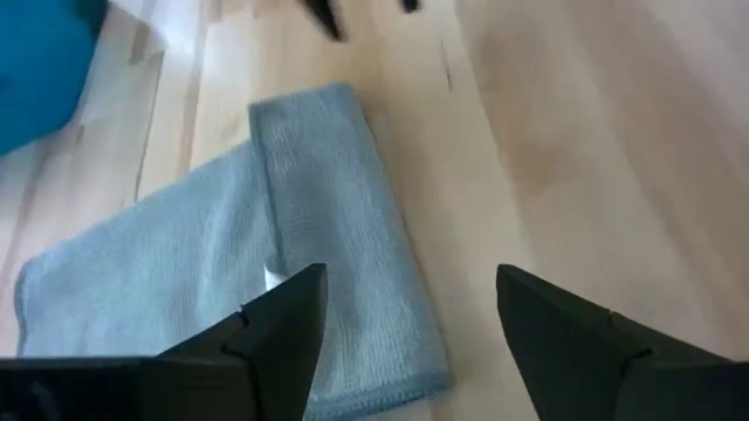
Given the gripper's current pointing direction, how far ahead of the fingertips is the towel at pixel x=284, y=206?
Looks like 6.4 cm.
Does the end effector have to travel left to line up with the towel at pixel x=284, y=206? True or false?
True.
